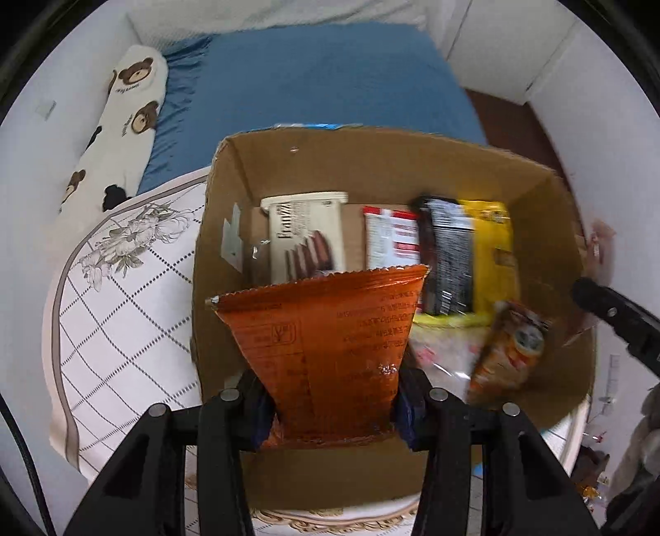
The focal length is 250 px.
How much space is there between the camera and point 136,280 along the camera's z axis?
206 millimetres

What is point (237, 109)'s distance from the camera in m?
0.628

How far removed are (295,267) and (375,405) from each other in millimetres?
137

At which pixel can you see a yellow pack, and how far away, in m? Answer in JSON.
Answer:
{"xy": [493, 256], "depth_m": 0.210}

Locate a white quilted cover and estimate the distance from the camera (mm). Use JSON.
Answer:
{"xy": [124, 309], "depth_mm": 198}

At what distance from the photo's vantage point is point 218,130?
2.026 ft

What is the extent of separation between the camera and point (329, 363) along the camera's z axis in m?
0.079

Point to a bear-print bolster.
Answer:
(124, 124)

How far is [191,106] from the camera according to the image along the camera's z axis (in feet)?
2.070

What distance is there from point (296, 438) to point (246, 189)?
191 millimetres

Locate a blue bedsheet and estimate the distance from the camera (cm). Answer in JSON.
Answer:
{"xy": [322, 83], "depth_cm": 64.3}

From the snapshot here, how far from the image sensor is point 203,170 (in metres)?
0.297

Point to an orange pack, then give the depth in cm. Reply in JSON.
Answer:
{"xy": [512, 351], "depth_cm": 19.6}

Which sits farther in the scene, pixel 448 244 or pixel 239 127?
pixel 239 127

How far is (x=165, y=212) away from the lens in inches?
9.86

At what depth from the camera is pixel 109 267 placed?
207mm

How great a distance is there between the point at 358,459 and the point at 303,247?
0.578 feet

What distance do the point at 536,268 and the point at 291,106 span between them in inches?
28.79

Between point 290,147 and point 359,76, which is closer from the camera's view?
point 290,147

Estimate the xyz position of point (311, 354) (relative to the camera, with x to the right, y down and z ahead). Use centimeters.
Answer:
(-0.6, 2.5, 7.9)

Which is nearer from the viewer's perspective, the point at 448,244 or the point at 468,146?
the point at 468,146

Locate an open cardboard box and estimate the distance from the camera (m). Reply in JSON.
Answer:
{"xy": [371, 165], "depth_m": 0.190}

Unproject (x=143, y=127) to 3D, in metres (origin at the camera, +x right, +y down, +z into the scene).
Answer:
(-0.630, -0.511, 0.579)
